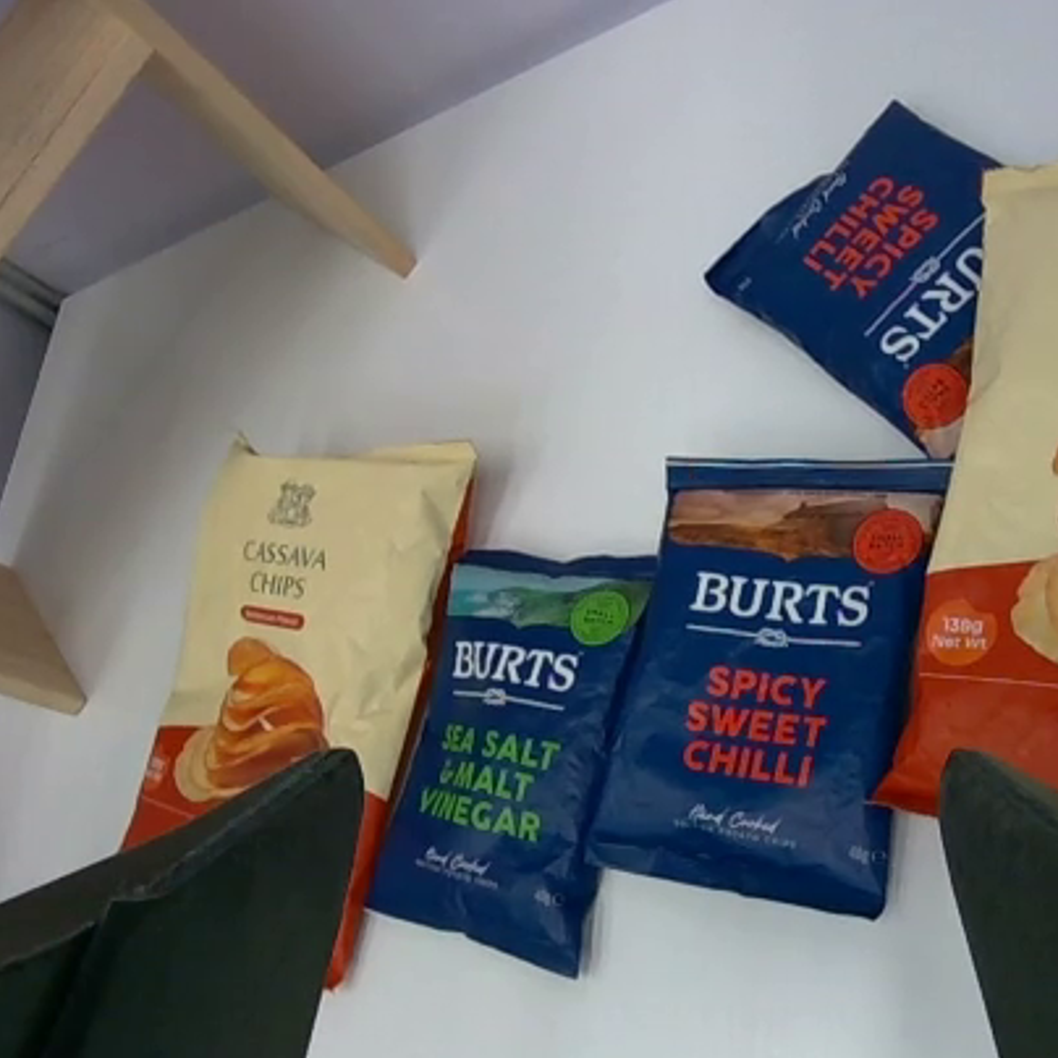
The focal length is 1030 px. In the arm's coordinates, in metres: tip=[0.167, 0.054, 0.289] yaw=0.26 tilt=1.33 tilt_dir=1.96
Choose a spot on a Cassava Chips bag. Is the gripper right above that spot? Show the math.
Cassava Chips bag: at (323, 559)
Spot straight below the gripper: (1025, 966)
Offset right in the image ≈ -0.319 m
Offset up in the image ≈ 0.226 m
Image right, in the arm's axes = (cos(yaw), sin(yaw)) = (cos(0.26), sin(0.26)) = (0.966, 0.257)
Image up, in the arm's axes = (-sin(yaw), cos(yaw)) = (-0.257, 0.966)
Move = offset right × image right + offset up × image up = -0.319 × (0.966, 0.257) + 0.226 × (-0.257, 0.966) = (-0.366, 0.136) m
Target = tip + move = (0.167, 0.054) + (-0.366, 0.136) = (-0.199, 0.190) m
Length of the move = √((-0.366)² + 0.136²) = 0.390 m
Lined up (within 0.02 m)? 0.390 ≥ 0.02, so no
